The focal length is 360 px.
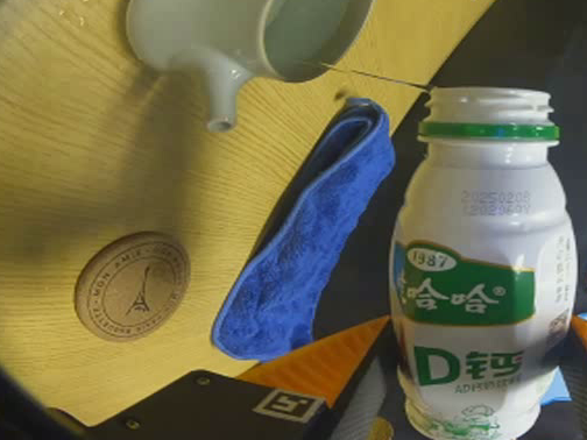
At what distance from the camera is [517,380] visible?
0.295 ft

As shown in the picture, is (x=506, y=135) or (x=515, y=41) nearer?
(x=506, y=135)

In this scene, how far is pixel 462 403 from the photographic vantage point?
0.329 ft

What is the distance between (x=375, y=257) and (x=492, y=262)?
0.394 m

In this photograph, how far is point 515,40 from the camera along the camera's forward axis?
1.430 ft

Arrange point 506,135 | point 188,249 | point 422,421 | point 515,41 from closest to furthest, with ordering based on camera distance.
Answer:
1. point 506,135
2. point 422,421
3. point 188,249
4. point 515,41

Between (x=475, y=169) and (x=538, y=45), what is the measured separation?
1.877 ft

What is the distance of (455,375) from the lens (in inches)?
3.85

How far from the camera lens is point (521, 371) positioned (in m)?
0.089

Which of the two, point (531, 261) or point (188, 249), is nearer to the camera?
point (531, 261)

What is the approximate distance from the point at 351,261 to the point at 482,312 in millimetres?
397

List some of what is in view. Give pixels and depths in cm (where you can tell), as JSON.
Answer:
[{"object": "coaster", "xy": [132, 285]}, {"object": "open teapot", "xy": [248, 9]}, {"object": "bottle", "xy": [483, 268], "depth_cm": 8.3}, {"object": "blue cloth", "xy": [306, 238]}]

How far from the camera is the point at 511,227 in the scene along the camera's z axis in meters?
0.079

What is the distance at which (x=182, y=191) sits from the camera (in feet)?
0.737

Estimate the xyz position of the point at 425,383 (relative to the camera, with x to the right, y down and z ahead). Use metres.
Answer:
(0.040, 0.067, 0.107)

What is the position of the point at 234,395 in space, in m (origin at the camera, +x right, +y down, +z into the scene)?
(-0.023, 0.053, 0.085)

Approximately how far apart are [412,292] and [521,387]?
0.058 meters

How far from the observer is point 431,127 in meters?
0.091
